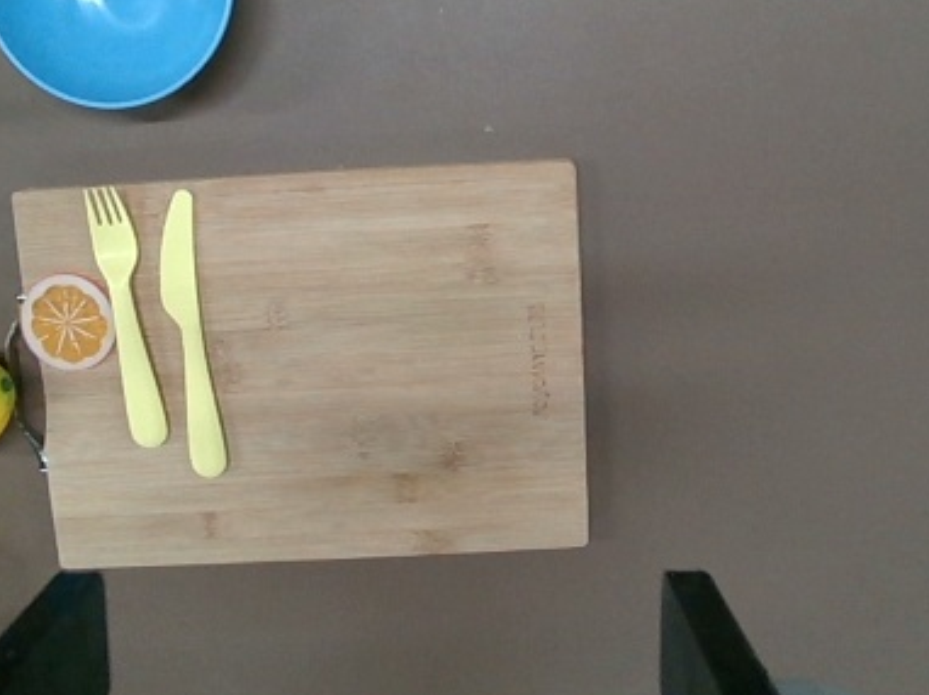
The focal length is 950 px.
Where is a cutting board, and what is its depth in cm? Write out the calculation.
Location: (392, 309)
Opposite edges: (42, 378), (581, 353)
Apparent span = √((581 − 42)² + (378 − 353)²) = 540 px
Real span ≈ 32.4 cm
Depth = focal length × real span / apparent span = 950 × 32.4 / 540 = 57.0 cm
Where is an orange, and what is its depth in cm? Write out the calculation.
Location: (66, 312)
Opposite edges: (68, 275), (68, 370)
Apparent span = 370 − 275 = 95 px
Real span ≈ 5.7 cm
Depth = focal length × real span / apparent span = 950 × 5.7 / 95 = 57.0 cm
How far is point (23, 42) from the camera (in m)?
0.509
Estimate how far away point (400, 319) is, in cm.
55.8
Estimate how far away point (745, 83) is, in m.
0.549
